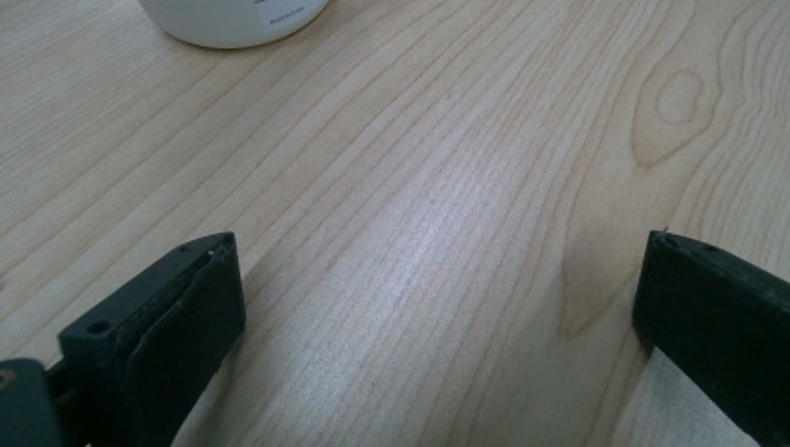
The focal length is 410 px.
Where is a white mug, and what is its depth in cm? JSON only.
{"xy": [237, 21], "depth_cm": 12.4}
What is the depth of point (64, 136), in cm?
12.0
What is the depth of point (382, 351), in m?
0.092
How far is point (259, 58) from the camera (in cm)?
13.4
